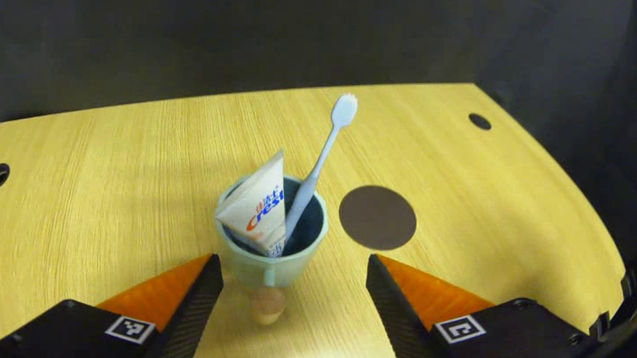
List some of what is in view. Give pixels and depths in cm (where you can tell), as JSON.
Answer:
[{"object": "cup", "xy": [294, 268], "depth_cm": 20.3}, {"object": "coaster", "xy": [377, 217], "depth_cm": 34.5}, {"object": "bench", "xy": [93, 201], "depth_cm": 26.8}, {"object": "toothpaste", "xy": [257, 208]}]

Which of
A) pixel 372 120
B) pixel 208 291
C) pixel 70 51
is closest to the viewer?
pixel 208 291

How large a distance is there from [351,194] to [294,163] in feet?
0.298

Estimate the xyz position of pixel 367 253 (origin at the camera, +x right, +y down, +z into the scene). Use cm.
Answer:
(5.6, 9.7, 30.7)

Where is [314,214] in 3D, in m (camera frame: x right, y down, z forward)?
(-0.003, 0.031, 0.218)

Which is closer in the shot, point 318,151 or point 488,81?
point 318,151

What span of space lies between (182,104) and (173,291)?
38.9 cm

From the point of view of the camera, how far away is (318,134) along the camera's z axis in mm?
428

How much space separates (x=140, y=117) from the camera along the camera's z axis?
0.369m

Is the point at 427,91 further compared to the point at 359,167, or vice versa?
the point at 427,91

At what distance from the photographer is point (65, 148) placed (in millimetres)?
295

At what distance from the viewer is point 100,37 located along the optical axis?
0.250m

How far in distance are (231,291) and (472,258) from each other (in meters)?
0.291

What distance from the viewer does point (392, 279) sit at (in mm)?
127

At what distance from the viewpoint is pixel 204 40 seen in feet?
1.048

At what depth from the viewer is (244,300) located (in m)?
0.250

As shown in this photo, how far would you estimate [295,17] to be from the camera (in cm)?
33.0

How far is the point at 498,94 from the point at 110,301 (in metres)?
0.878
